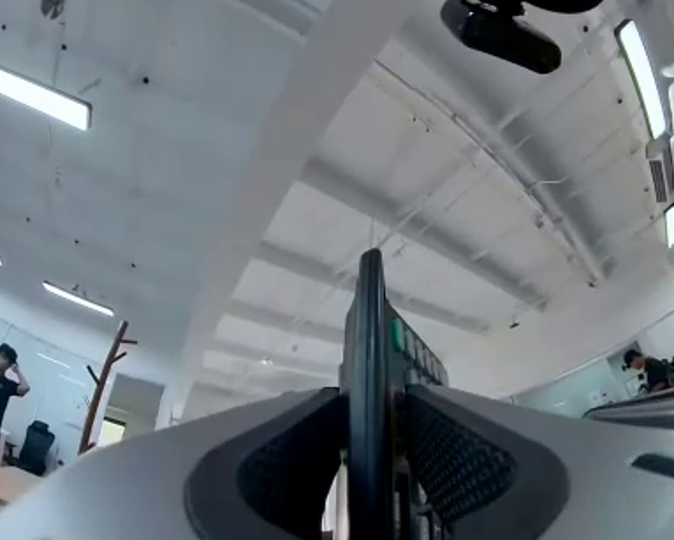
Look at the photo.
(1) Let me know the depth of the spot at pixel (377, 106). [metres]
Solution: 2.113 metres
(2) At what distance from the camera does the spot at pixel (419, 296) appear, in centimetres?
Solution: 452.6 centimetres
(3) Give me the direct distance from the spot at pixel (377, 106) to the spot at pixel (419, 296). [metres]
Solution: 3.287 metres
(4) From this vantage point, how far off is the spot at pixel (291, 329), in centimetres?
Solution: 494.1 centimetres
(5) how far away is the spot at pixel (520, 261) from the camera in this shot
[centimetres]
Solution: 367.8 centimetres
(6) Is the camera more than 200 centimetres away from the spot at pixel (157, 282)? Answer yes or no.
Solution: yes
